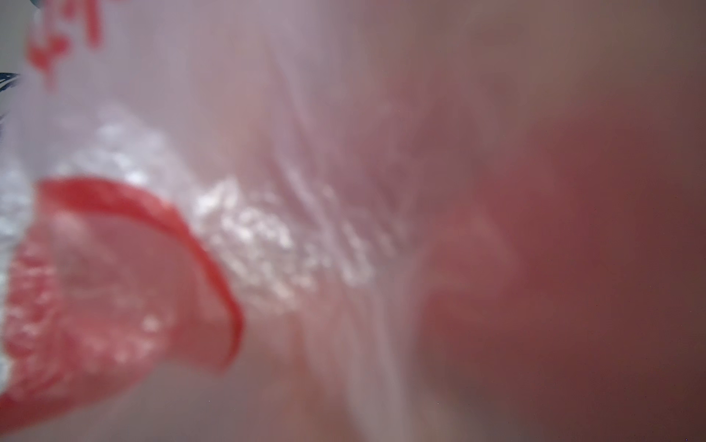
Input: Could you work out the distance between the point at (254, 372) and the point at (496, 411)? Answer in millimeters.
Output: Somewhere around 85 mm.
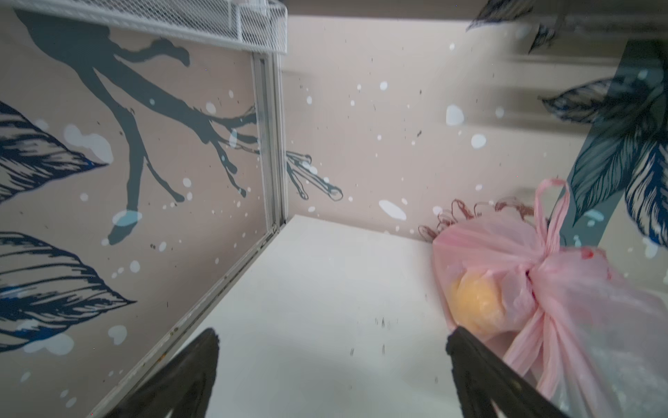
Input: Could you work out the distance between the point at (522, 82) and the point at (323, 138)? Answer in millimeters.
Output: Somewhere around 350 mm.
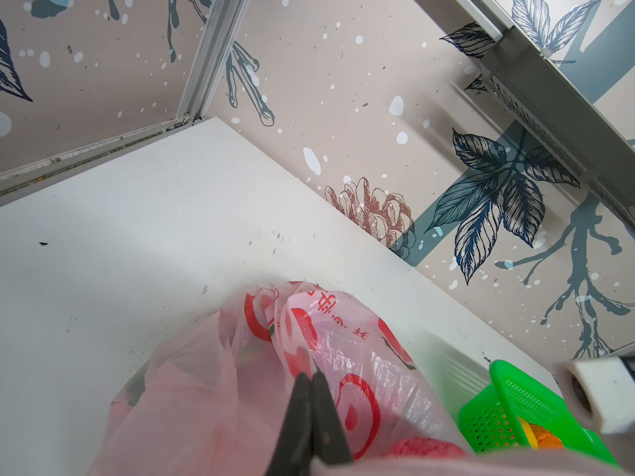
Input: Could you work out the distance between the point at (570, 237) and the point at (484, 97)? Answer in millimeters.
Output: Somewhere around 373 mm.
